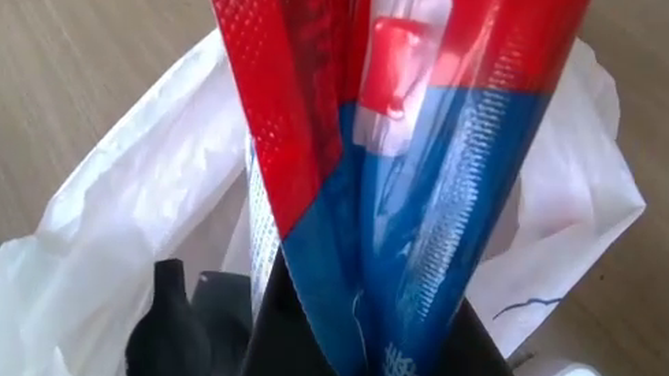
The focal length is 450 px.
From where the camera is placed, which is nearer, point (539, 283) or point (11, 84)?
point (539, 283)

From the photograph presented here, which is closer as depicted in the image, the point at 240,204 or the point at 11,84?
the point at 240,204

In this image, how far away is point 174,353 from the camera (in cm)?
11.8

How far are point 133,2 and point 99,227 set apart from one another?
8.55 inches

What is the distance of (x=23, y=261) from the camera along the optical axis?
217mm

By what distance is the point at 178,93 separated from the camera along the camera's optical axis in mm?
205

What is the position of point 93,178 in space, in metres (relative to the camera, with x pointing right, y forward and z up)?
(-0.121, 0.217, 0.005)

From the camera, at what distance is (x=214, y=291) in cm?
16.0

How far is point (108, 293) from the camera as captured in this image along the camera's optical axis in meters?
0.238

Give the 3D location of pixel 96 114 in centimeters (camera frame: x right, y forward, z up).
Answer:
(-17.6, 32.0, 5.5)

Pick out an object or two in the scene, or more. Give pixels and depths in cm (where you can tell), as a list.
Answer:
- bottle [173, 347]: 11.9 cm
- bag [60, 279]: 22.5 cm
- packet [401, 170]

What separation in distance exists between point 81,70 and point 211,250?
20.2cm

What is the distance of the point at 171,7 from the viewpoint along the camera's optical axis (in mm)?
346

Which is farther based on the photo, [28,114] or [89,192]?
[28,114]

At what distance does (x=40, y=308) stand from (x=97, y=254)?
39 mm

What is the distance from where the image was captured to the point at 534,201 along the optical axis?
7.09 inches

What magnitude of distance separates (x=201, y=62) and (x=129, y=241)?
0.106 m

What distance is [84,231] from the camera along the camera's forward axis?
0.227 metres
